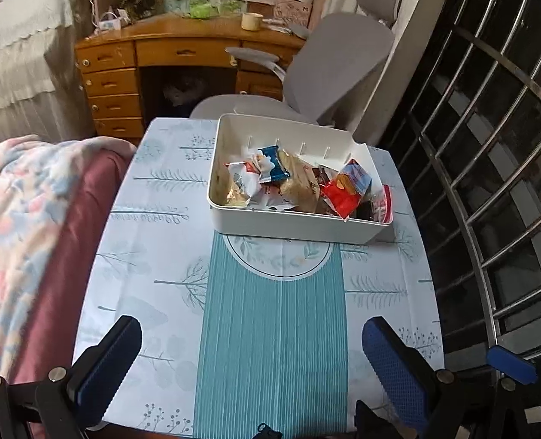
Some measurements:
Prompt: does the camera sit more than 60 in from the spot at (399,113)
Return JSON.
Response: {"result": false}

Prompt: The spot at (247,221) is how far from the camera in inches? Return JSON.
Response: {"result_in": 16.3}

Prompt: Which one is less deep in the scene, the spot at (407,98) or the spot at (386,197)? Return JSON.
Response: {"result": "spot at (386,197)"}

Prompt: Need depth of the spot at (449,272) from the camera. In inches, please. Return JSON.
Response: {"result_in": 22.4}

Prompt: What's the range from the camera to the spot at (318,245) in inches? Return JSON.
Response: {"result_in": 18.9}

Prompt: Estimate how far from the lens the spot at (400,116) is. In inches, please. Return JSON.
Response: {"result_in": 33.7}

